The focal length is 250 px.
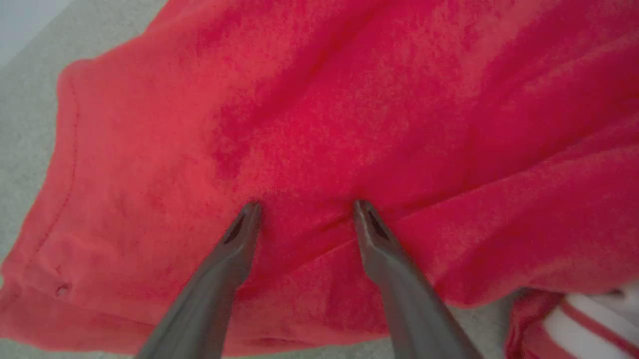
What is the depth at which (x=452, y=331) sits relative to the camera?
54 millimetres

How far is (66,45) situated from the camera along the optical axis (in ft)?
0.452

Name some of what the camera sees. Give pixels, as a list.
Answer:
- red cloth (349, 99)

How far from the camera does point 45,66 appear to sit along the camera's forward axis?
0.450 ft

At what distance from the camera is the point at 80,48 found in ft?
0.440
